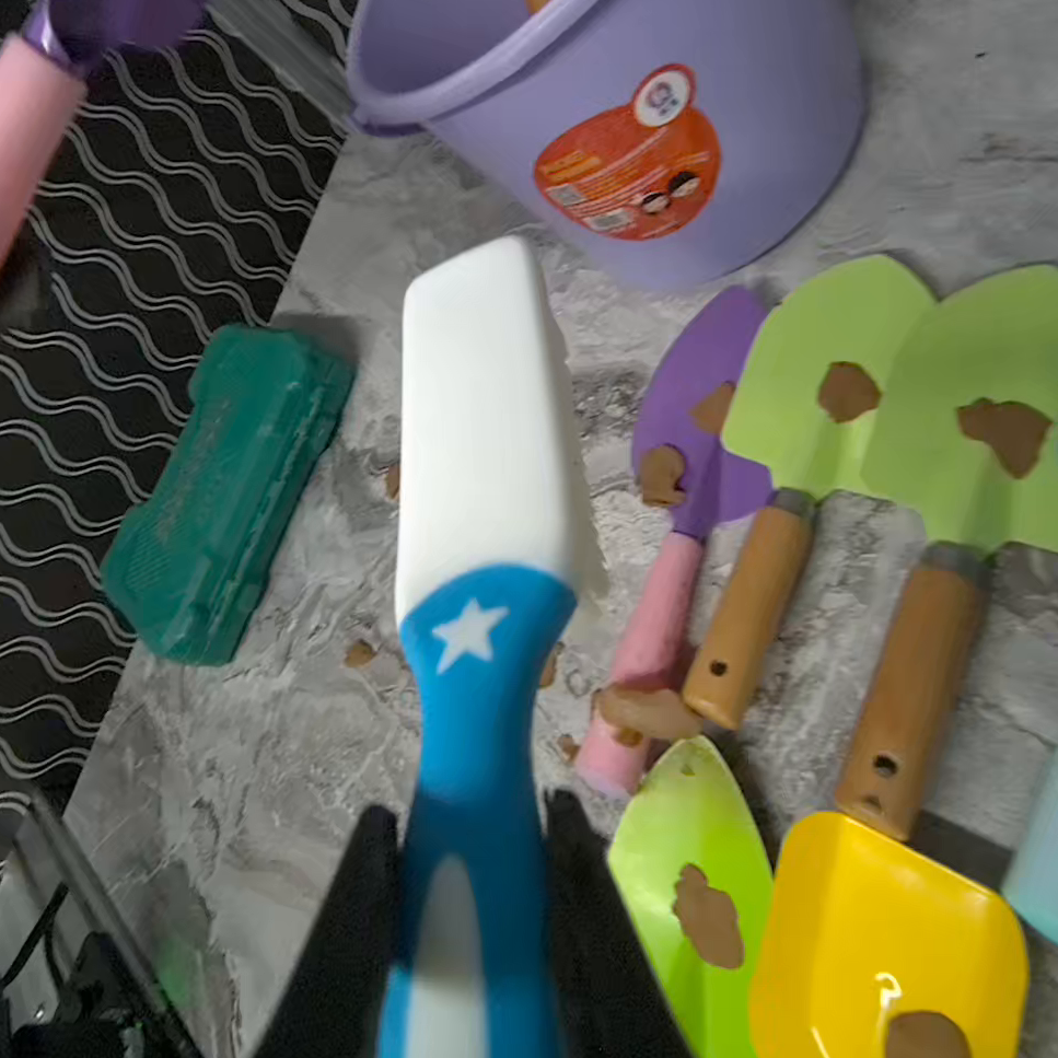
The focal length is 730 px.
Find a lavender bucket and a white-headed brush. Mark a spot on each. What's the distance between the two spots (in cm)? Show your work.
Lavender bucket: pixel (644, 70), depth ≈ 26.9 cm
White-headed brush: pixel (481, 465), depth ≈ 13.0 cm
Difference in the image plane ≈ 14.2 cm
Depth difference = 26.9 - 13.0 = 13.9 cm
Distance = sqrt(difference in the image plane^2 + depth difference^2) = sqrt(14.2^2 + 13.9^2) = 19.9 cm
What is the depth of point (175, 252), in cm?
73.4
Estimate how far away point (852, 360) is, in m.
0.31
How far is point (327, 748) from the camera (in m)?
0.44
